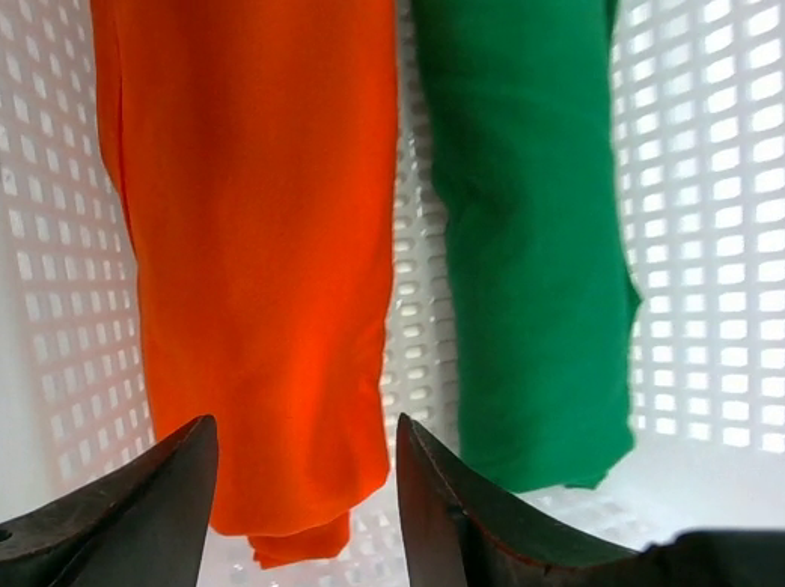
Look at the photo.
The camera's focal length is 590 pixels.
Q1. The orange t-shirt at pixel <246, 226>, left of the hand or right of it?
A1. left

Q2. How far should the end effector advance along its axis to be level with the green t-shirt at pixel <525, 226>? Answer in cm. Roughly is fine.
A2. roughly 6 cm

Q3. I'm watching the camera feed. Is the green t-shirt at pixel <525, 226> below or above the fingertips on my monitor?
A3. above

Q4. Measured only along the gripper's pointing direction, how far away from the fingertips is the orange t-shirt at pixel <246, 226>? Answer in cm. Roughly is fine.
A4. roughly 5 cm

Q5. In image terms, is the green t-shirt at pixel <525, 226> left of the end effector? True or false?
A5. false

